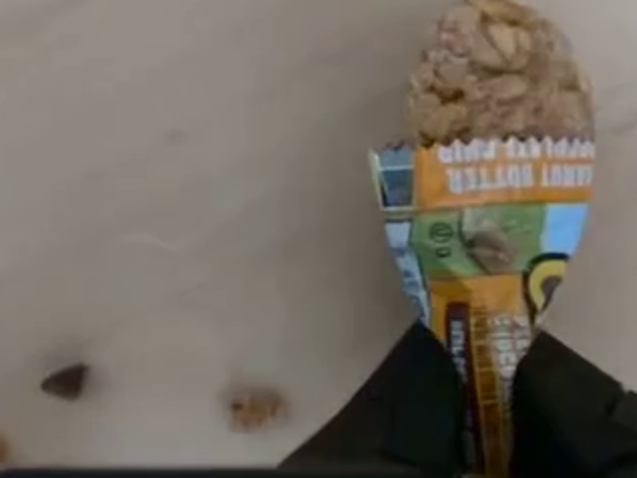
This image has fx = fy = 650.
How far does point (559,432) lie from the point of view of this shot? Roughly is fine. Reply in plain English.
The depth of point (559,432) is 0.06 meters.
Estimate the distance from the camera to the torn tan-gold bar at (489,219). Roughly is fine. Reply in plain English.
The picture puts the torn tan-gold bar at (489,219) at a depth of 0.08 meters.
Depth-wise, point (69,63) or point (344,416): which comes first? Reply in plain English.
In the comparison between point (69,63) and point (344,416), the closer to the camera is point (344,416).
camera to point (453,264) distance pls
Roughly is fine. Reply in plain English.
The camera sees point (453,264) at a depth of 0.08 meters.
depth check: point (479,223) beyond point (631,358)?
nope
